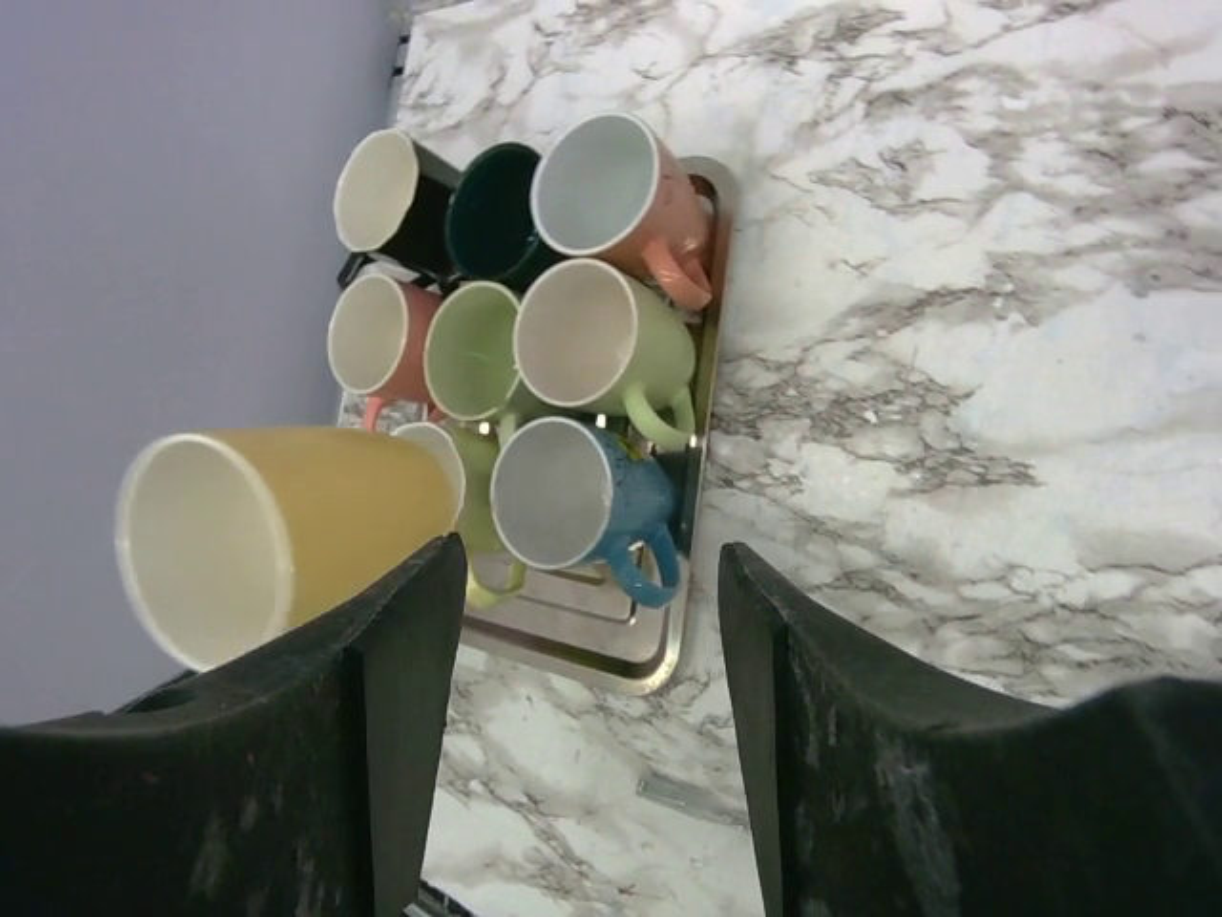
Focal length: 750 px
Measuring x from the photo's centre, increasing to the left, is the yellow mug at (243,516)'s horizontal error negative or positive?
[A] positive [B] negative
-> A
If columns are counted from the image's right edge, is the blue mug at (579,495)'s column number minus the yellow mug at (243,516)'s positive or negative?
[A] positive [B] negative
-> B
If the items were numbered upward starting from the bottom of the picture, which of the blue mug at (579,495) or the light green mug at (600,344) gets the larger number?
[A] the light green mug [B] the blue mug
-> A
